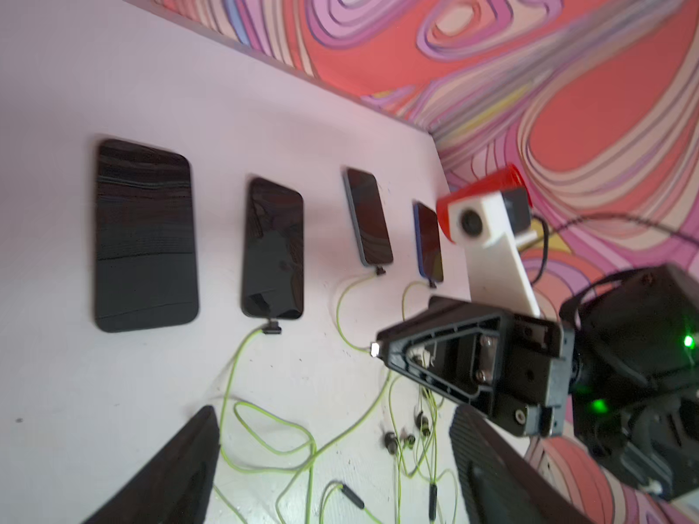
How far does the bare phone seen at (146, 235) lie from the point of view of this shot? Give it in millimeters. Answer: Roughly 230 millimeters.
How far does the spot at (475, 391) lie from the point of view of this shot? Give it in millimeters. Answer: Roughly 187 millimeters.
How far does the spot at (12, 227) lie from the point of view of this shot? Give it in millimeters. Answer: Roughly 180 millimeters.
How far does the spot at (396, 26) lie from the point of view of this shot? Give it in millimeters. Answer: Roughly 466 millimeters.
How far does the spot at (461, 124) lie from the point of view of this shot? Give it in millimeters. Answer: Roughly 754 millimeters.
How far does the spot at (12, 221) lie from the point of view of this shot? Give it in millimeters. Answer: Roughly 181 millimeters.
